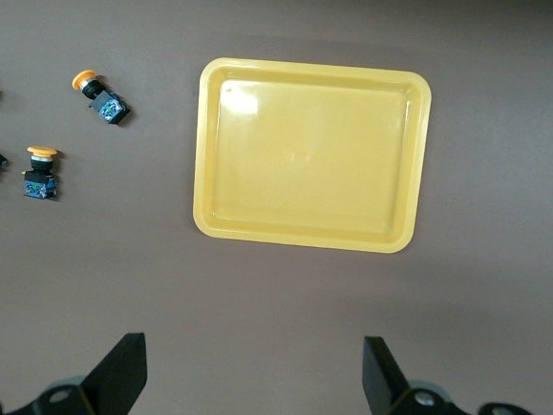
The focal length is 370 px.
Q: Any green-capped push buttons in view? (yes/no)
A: no
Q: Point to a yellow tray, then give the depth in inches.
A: (x=203, y=150), 21.9 in
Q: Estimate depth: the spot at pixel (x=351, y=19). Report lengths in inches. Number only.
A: 21.2
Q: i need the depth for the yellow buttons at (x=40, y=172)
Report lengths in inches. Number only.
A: 22.9
